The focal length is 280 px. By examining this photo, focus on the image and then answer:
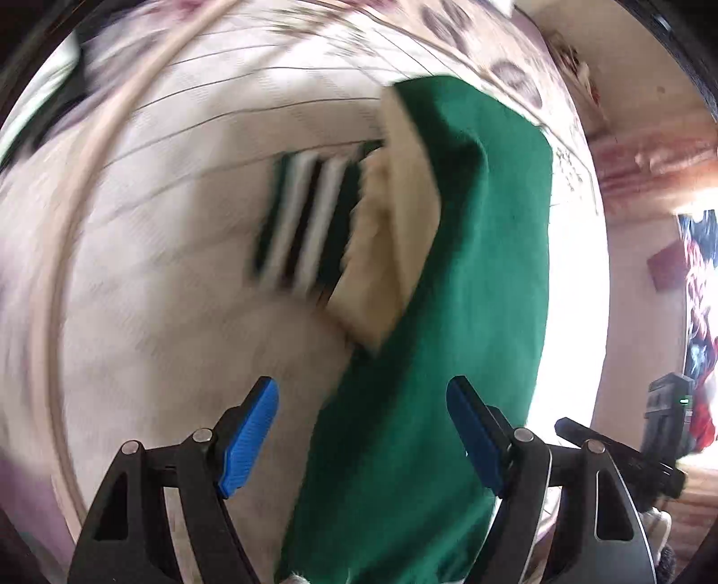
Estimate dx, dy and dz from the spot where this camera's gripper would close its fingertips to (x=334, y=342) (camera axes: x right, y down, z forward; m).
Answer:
(-0.022, -0.004, 0.093)

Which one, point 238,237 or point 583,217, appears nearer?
point 238,237

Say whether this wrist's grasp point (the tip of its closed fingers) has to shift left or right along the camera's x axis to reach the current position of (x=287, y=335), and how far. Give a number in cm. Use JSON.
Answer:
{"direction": "left", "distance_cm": 5.8}

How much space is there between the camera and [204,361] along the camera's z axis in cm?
18.7

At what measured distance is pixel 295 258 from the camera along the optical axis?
20.6cm

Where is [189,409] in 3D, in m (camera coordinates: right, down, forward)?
(-0.141, 0.085, 0.182)

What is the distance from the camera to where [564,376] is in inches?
14.24

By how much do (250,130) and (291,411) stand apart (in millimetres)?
259

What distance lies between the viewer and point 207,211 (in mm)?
193

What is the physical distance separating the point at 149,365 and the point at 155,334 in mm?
26

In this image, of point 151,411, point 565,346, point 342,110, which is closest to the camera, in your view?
point 151,411

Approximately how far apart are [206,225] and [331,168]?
0.374 ft

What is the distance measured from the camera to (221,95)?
0.674ft

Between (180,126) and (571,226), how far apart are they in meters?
0.61

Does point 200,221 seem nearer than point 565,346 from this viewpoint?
Yes

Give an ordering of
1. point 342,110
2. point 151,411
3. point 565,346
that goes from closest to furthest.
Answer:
point 151,411
point 342,110
point 565,346

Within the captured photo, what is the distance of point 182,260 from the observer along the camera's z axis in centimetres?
18.5

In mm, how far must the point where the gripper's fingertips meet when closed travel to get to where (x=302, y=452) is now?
132

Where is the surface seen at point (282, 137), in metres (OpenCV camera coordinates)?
(-0.075, -0.157, 0.220)

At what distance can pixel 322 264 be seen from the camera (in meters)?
0.21

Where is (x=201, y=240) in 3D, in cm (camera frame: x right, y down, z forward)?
(-12.9, -5.1, 19.1)

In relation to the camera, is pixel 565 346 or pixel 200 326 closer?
pixel 200 326

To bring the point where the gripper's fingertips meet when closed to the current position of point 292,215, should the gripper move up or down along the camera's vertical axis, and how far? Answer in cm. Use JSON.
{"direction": "up", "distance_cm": 10.4}

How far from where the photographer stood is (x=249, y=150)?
20.8 centimetres

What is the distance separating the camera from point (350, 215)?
21.2 centimetres

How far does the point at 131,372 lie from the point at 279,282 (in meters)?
0.15

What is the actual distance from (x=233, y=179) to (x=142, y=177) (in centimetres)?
10.2
